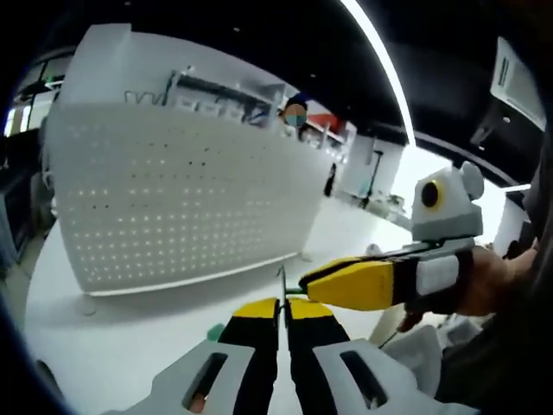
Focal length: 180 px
depth offset the spot at pixel (380, 104) relative to the spot at pixel (139, 209) = 2842 mm
depth to the white pegboard seen at (181, 203) = 309 mm
the spot at pixel (143, 250) depth from viewpoint = 279 mm
the spot at pixel (237, 117) distance from lens = 2163 mm
